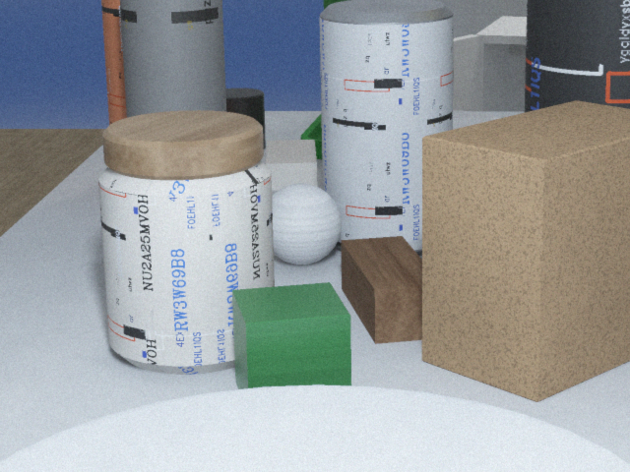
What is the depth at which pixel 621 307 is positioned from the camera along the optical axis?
542mm

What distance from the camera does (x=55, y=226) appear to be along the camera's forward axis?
760mm

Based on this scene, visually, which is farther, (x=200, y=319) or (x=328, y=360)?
(x=200, y=319)

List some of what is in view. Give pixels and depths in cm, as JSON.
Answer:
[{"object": "jar", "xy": [183, 235], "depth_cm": 52.9}]

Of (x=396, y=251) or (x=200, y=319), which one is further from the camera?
(x=396, y=251)

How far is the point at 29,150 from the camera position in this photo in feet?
16.51

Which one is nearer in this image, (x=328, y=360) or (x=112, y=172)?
(x=328, y=360)

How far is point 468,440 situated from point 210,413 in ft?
0.28

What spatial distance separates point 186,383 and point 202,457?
0.302 ft

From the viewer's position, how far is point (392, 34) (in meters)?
0.66

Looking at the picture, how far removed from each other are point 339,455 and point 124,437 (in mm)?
70

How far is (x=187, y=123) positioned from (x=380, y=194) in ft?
0.49

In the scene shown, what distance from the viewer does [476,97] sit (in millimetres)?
2025

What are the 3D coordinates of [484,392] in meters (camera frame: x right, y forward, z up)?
(0.065, 0.528, -0.060)

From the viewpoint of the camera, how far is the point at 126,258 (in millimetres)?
539

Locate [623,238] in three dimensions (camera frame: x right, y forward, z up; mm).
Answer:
(119, 534, -1)

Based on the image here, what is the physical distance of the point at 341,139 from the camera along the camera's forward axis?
68.0cm

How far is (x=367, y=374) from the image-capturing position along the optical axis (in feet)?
1.80
